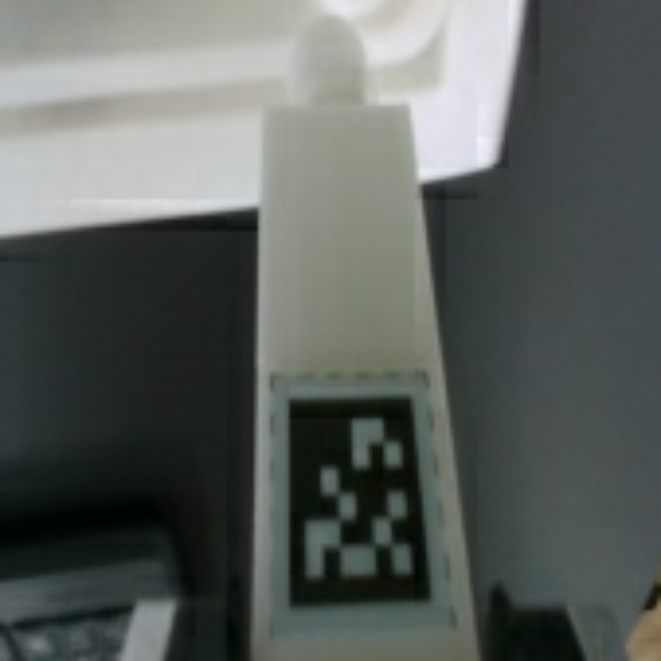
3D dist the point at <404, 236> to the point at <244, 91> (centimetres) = 9
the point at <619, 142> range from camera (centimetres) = 23
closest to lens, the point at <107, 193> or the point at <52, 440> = point at <107, 193>
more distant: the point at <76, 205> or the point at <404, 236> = point at <76, 205>
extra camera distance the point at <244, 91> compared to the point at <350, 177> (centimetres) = 8
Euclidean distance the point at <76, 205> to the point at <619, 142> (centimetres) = 19
